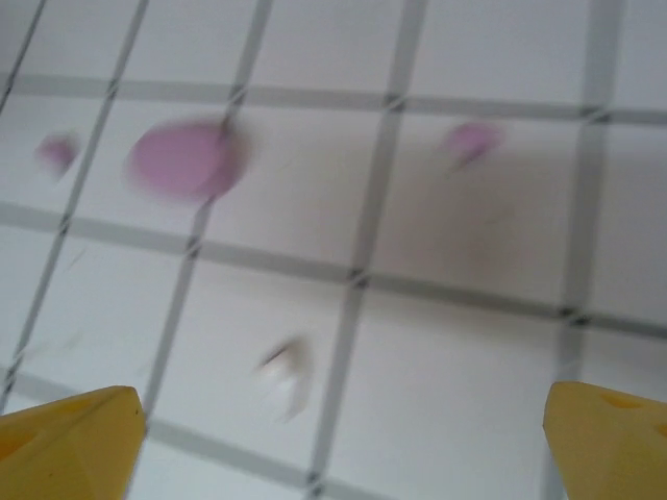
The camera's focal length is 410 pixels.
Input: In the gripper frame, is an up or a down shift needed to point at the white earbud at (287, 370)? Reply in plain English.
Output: For pointing at the white earbud at (287, 370), the required vertical shift in the gripper's frame is down.
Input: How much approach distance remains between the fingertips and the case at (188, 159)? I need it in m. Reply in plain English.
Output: Counting only the direction the gripper points, the case at (188, 159) is ahead of the jaw tips by 0.158 m.
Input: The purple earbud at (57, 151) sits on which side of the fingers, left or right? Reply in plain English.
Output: Aligning the TCP with the purple earbud at (57, 151) requires a shift to the left.
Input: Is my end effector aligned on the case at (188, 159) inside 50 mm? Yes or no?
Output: No.
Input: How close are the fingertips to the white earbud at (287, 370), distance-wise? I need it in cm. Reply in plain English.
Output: The white earbud at (287, 370) is located 12.1 cm from the end effector's fingertips.
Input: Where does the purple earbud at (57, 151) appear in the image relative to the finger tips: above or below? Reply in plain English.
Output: The purple earbud at (57, 151) appears above the finger tips in the image.
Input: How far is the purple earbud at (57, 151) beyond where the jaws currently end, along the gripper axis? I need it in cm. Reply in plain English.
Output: The approach-axis offset between the TCP and the purple earbud at (57, 151) is 21.9 cm.
